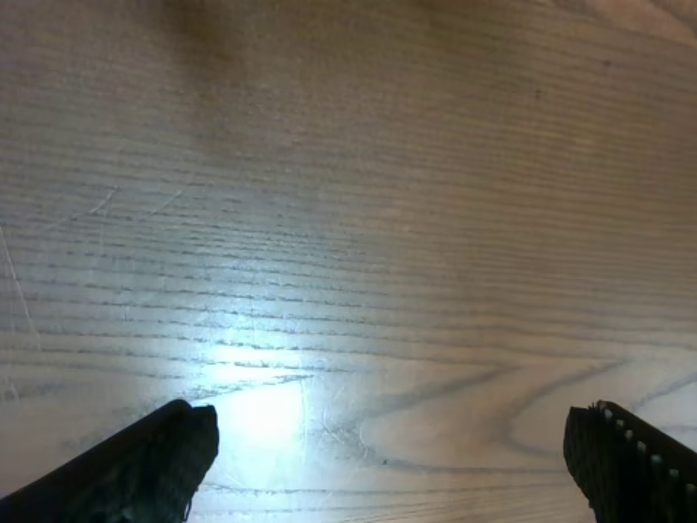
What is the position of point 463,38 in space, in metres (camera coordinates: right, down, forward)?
(0.048, -0.093, 0.192)

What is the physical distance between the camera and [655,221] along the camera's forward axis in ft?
0.814

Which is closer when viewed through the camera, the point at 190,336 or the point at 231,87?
the point at 231,87

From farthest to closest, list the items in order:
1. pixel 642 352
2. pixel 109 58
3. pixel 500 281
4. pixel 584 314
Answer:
pixel 642 352, pixel 584 314, pixel 500 281, pixel 109 58

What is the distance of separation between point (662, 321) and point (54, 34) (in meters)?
0.335

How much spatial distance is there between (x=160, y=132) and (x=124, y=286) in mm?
64

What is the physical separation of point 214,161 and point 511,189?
0.135 metres

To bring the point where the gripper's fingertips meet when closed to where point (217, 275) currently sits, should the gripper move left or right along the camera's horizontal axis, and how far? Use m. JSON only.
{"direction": "left", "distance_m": 0.063}

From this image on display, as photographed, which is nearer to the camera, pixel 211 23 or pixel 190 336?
pixel 211 23

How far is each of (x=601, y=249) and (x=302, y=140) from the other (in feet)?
0.563

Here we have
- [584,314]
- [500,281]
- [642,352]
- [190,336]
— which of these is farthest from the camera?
[642,352]

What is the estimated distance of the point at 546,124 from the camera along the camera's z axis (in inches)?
8.39

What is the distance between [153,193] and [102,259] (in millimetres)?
33

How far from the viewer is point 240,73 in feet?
0.589

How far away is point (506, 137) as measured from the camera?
211 millimetres

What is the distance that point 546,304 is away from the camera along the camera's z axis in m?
0.251

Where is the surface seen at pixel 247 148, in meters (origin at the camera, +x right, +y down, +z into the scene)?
(-0.039, -0.044, 0.190)

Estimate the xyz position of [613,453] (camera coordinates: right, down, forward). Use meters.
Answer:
(0.049, 0.036, 0.083)

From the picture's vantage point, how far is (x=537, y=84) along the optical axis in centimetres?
20.6

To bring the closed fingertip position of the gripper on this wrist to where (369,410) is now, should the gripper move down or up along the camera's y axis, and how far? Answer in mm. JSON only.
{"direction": "down", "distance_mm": 45}

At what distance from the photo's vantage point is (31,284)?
0.627 feet

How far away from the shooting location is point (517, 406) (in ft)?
0.896

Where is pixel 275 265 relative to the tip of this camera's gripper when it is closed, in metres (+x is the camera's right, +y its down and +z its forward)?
(-0.040, -0.032, 0.114)

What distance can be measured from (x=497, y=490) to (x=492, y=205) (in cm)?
19.2

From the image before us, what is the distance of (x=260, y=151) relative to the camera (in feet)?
0.628

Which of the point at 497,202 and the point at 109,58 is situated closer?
the point at 109,58

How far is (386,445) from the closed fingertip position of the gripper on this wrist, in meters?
0.180
